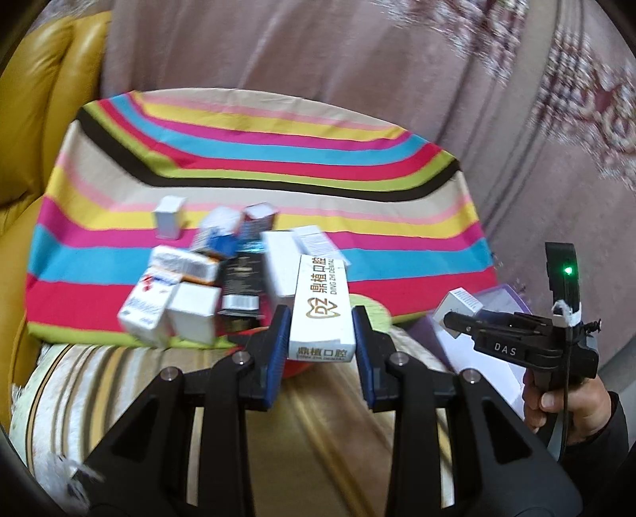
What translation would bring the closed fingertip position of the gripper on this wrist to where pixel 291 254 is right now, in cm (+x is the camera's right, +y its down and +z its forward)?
(-2.7, -3.1, 10.3)

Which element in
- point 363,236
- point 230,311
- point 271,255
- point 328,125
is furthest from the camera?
point 328,125

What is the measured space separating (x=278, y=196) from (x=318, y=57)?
432 millimetres

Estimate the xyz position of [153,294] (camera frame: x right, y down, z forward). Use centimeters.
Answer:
(-14.9, 4.0, 17.8)

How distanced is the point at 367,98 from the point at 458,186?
0.384 metres

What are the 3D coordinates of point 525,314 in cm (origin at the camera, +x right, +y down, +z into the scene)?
(23.2, 7.3, 19.8)

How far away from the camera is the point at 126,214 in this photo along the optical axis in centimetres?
28.8

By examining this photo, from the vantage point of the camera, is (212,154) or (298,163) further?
(298,163)

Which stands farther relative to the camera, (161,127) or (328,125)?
(328,125)

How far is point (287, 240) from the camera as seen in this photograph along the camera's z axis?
0.247 metres

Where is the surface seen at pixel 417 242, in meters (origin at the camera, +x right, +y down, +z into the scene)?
(0.187, -0.015, 0.449)

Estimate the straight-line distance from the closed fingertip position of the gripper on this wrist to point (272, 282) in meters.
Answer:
0.091

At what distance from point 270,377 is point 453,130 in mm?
854

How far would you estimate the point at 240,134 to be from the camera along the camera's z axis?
21.95 inches

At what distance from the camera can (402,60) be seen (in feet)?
1.747

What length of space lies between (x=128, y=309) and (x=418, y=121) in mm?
824

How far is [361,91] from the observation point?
24.17 inches

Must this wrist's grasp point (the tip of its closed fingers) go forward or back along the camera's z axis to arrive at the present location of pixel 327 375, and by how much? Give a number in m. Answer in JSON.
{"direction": "forward", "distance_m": 0.047}

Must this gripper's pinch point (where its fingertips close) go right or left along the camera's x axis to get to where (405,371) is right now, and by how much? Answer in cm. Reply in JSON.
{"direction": "right", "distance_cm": 2.8}

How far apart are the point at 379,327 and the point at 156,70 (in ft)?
2.386

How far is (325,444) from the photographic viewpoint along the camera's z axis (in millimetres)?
118

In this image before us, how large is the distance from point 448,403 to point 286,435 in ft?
0.354

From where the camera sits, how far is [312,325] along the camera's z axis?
0.107 meters

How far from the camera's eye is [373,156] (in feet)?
2.158

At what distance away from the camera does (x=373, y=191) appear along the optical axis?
57.0 centimetres

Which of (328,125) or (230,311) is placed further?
(328,125)

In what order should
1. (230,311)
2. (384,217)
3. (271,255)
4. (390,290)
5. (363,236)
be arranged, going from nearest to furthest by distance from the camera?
(230,311) → (271,255) → (390,290) → (363,236) → (384,217)
